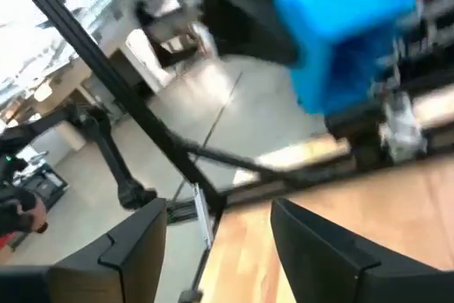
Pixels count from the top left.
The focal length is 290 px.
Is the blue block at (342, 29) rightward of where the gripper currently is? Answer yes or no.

Yes

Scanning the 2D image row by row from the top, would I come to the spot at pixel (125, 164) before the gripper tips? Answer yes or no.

Yes

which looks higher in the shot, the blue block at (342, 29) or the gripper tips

The blue block at (342, 29)

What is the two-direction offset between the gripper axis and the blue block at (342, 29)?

Right by 1.8 inches; up by 2.5 inches

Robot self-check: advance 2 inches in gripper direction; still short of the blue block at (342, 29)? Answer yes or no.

No

